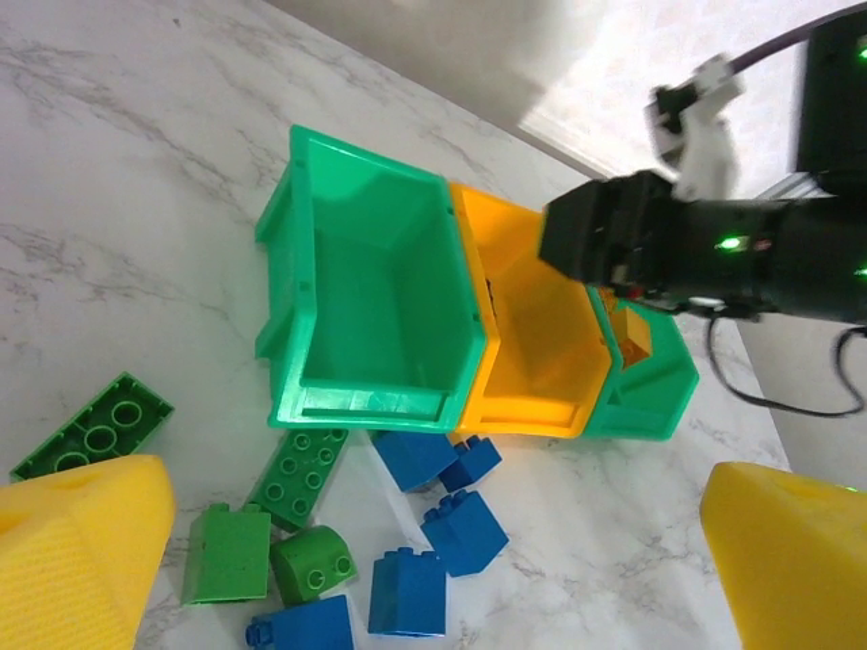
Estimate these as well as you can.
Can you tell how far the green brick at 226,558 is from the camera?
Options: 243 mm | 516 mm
243 mm
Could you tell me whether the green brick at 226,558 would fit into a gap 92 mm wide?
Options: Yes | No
Yes
